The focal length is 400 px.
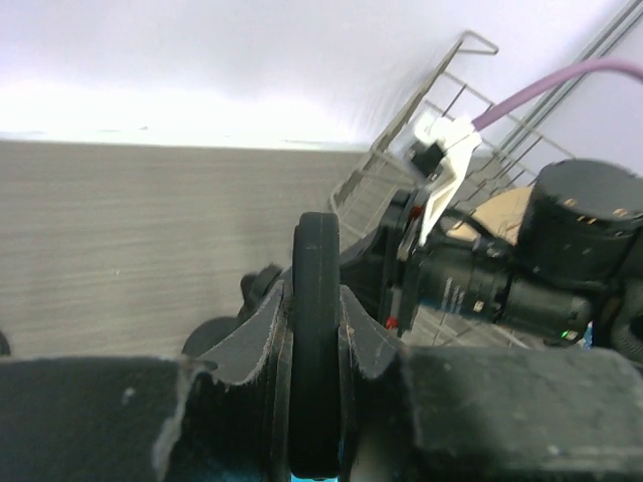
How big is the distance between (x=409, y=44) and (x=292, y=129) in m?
0.249

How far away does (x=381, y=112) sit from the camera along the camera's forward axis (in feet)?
2.542

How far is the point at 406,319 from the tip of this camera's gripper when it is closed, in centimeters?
15.3

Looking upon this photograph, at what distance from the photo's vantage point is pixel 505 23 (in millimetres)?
667

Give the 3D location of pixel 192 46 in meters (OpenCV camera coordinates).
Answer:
(-0.184, -0.279, 0.555)

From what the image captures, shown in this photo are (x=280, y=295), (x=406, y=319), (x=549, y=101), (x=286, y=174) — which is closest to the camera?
(x=280, y=295)

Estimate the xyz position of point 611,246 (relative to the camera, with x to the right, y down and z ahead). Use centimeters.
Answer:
(15.4, 0.2, 20.8)

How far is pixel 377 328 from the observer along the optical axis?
9.6 cm

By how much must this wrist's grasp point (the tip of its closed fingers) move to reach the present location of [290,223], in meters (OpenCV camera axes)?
(-0.047, -0.050, 0.476)

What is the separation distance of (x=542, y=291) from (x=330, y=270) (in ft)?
0.641

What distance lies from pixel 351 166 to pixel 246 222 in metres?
0.255

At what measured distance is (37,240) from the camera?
1.581ft

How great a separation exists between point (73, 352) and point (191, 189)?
27.6 centimetres

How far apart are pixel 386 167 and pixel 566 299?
56.6 centimetres

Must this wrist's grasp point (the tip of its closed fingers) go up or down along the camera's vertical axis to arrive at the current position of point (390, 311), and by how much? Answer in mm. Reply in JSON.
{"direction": "down", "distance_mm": 32}

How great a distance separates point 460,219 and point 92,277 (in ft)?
1.416

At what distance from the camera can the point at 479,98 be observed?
0.811m

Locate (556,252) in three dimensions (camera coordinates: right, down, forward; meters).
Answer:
(0.134, 0.005, 0.224)

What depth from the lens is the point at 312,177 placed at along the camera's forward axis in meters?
0.700

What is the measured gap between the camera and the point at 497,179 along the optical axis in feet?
2.910

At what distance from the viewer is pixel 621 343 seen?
22.2cm

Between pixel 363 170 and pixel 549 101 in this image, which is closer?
pixel 363 170

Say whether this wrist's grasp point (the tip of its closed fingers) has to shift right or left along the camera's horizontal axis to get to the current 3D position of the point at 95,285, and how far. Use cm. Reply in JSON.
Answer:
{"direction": "left", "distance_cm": 27.2}

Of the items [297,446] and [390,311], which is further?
[390,311]

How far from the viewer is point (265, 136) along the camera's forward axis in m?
0.739

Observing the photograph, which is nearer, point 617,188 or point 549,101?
point 617,188

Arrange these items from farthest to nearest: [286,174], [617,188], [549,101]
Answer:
[549,101] → [286,174] → [617,188]
